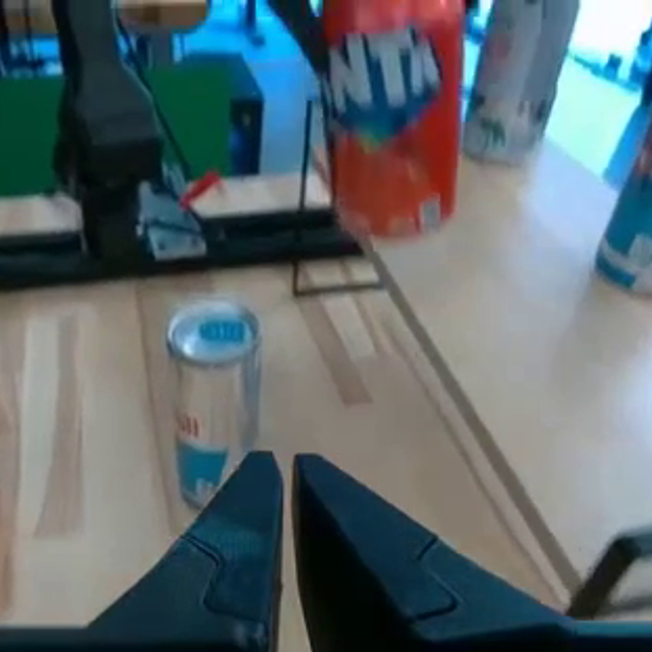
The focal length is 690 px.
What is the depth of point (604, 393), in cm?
32.1
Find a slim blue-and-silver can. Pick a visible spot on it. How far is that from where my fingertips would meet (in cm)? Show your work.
Where the fingertips would meet: at (303, 488), depth ≈ 10.9 cm
Slim blue-and-silver can: at (212, 336), depth ≈ 37.3 cm
Forward = object depth - fingertip depth = 37.3 - 10.9 = 26.4 cm
Right of the fingertips ≈ -2.4 cm
Down from the fingertips ≈ -3.8 cm
Total distance = sqrt(forward^2 + right^2 + down^2) = sqrt(26.4^2 + (-2.4)^2 + (-3.8)^2) = 26.8 cm
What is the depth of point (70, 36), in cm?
53.0
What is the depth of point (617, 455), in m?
0.290
